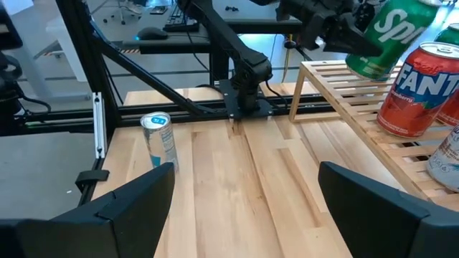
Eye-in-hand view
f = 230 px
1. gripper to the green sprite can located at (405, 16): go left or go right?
right
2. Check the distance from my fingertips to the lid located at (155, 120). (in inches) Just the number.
13.3
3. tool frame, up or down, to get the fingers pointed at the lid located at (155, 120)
down
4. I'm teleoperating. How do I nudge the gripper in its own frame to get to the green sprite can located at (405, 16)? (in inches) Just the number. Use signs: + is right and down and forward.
[8.9, -3.5, 9.6]
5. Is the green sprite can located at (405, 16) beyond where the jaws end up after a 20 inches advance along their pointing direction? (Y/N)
N
